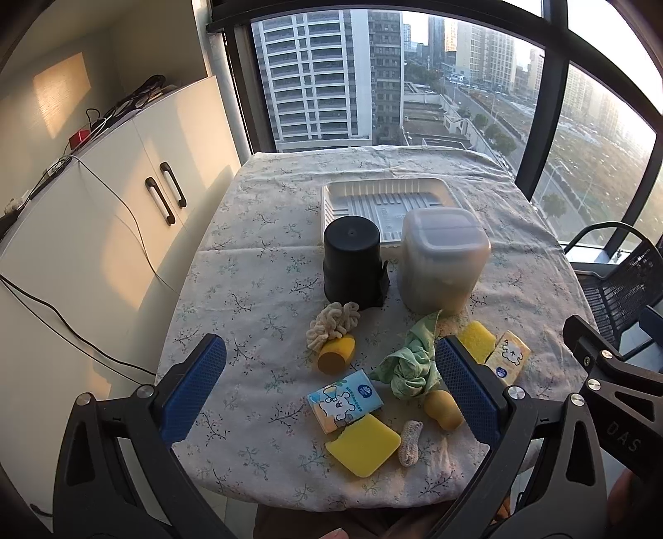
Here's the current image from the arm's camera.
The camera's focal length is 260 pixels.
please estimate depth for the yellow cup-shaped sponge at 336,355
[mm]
Measured from the camera, the yellow cup-shaped sponge at 336,355 is 291 mm away.
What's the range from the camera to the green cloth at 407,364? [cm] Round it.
The distance from the camera to the green cloth at 407,364 is 25 cm.
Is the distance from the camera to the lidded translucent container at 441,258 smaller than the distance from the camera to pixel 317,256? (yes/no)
yes
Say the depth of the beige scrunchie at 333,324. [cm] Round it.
The beige scrunchie at 333,324 is at a depth of 30 cm.
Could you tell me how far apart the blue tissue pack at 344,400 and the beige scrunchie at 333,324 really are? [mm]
Straight-line distance, the blue tissue pack at 344,400 to the beige scrunchie at 333,324: 92 mm.
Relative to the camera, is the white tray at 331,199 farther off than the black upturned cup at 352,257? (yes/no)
yes
